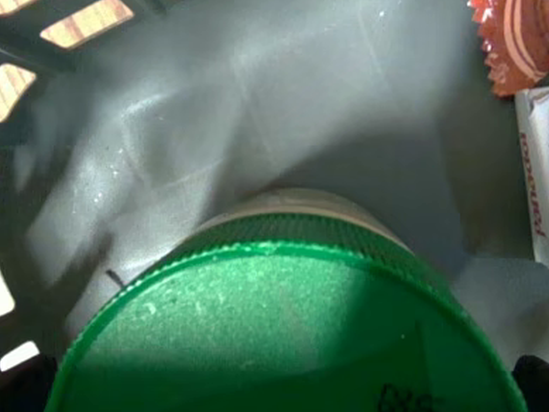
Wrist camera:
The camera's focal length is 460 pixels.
**Which way do you tap the red-brown snack packet at [548, 6], right or left in this view, to close the gap between it and the green-lidded jar?
A. left B. right**
A

**To keep a napkin apart from the red-brown snack packet at [548, 6], which side of the photo, left or right, should it be placed on?
A. left B. right**
A

**Suppose a haze effect is added that grows stronger toward the bottom of the picture; which of the red-brown snack packet at [548, 6] or the green-lidded jar looks hazier?
A. the red-brown snack packet B. the green-lidded jar**
B

**Cropping away the lower part of the picture bit by bit, which of the red-brown snack packet at [548, 6] or the green-lidded jar is the last to remain?
A. the green-lidded jar B. the red-brown snack packet**
B

**In a camera coordinate system whose z axis points into the scene, would the green-lidded jar sit at a higher z than the red-brown snack packet at [548, 6]?
A. yes B. no**
B

